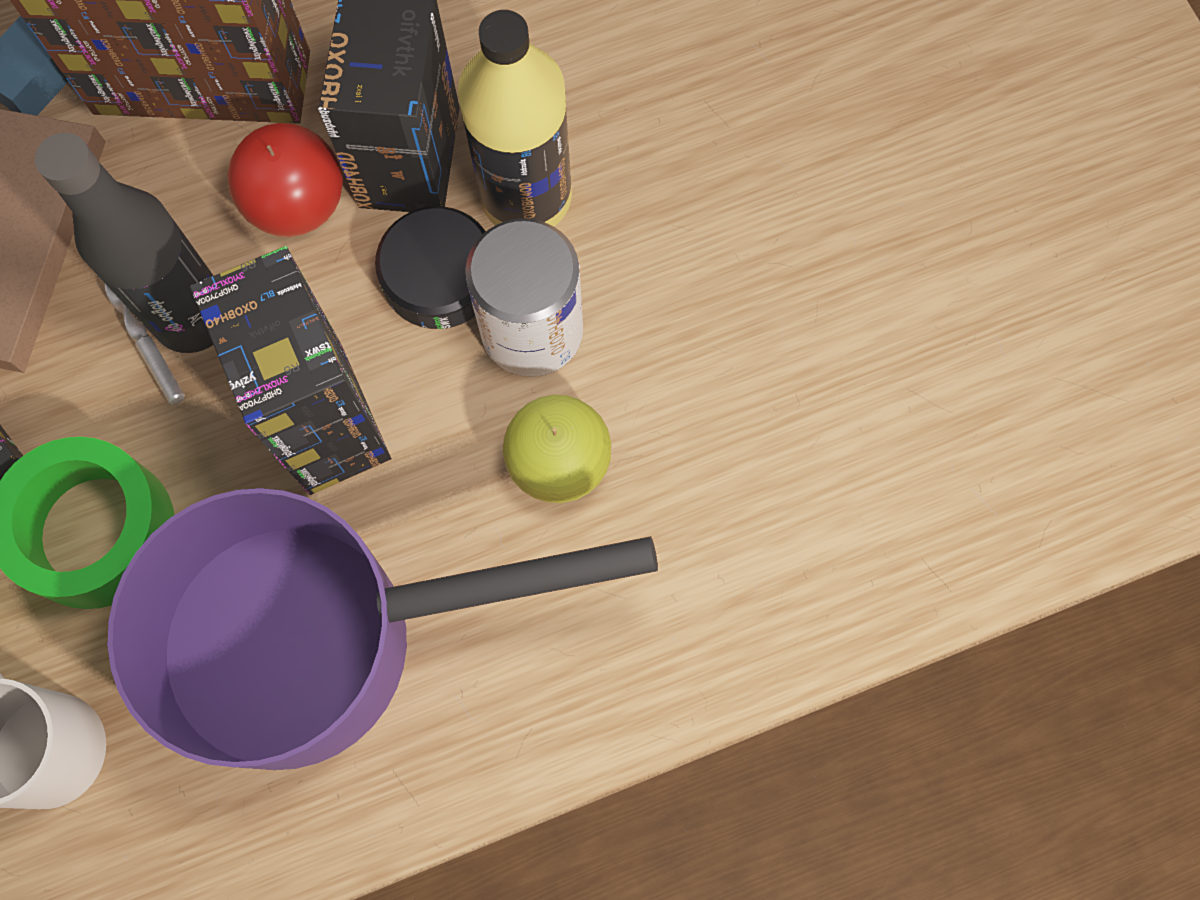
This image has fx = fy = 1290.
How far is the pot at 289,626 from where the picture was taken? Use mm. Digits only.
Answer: 874
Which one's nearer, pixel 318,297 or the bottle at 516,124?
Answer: bottle at 516,124
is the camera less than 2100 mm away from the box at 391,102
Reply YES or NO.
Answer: YES
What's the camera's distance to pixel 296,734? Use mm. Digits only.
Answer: 854
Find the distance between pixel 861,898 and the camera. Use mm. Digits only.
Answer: 1702
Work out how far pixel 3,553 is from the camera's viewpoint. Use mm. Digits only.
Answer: 846
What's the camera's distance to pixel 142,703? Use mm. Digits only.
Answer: 792
